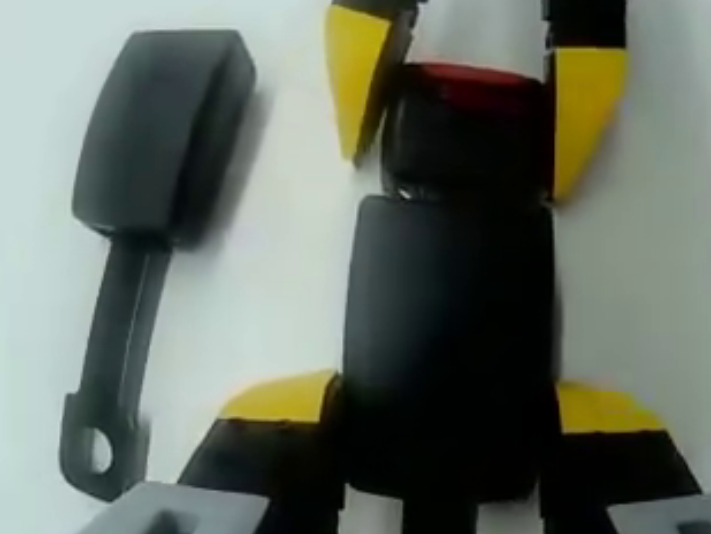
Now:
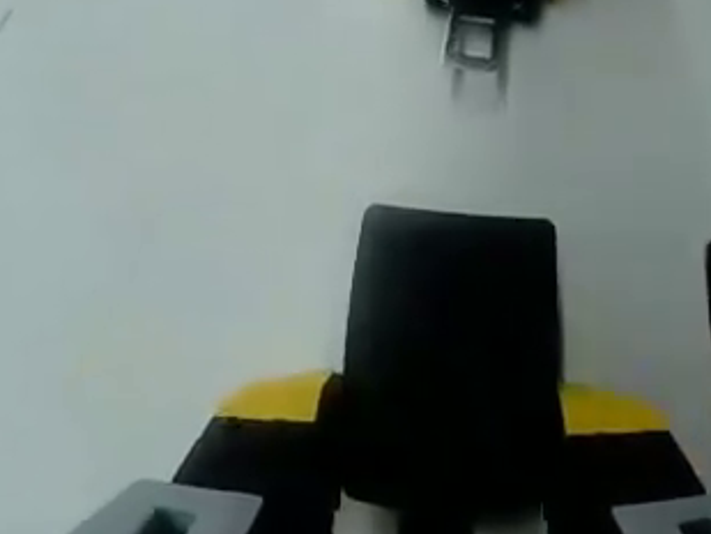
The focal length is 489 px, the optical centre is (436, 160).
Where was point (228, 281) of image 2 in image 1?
[75, 102]
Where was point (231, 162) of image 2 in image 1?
[102, 32]
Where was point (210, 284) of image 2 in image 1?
[65, 104]
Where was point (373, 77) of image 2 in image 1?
out of view
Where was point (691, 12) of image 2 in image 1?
out of view
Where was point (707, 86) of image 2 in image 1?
out of view
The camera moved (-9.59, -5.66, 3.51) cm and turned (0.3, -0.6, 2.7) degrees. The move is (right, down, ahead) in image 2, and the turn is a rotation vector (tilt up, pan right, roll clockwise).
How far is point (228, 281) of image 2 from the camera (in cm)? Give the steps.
Match in image 1: (75, 102)
Lens distortion: too large to triangulate
Estimated depth ~ 14.3 cm
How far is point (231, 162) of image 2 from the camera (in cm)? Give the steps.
Match in image 1: (102, 32)
Lens distortion: too large to triangulate
Estimated depth ~ 16.7 cm
